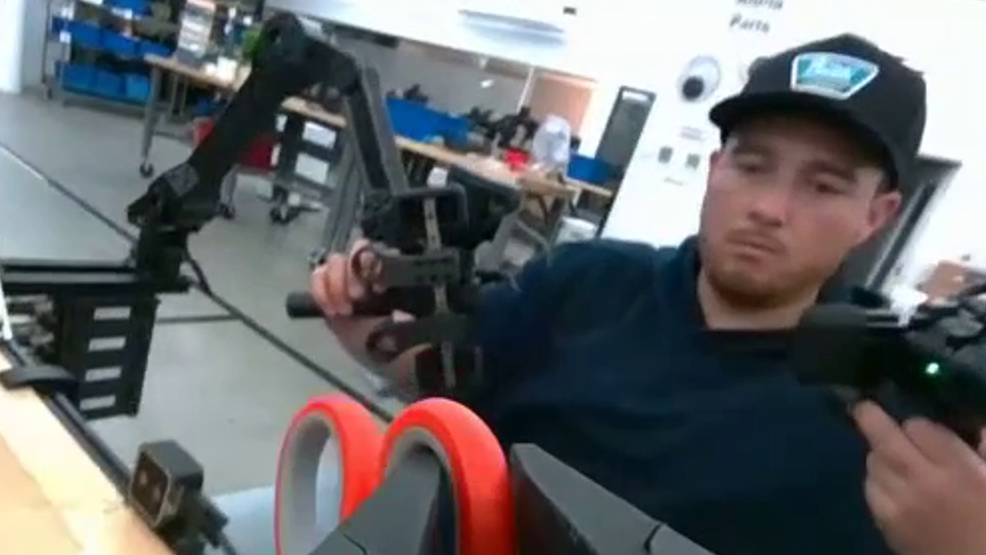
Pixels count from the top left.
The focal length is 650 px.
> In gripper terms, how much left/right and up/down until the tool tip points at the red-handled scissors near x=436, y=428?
0.6 cm left / 0.9 cm up
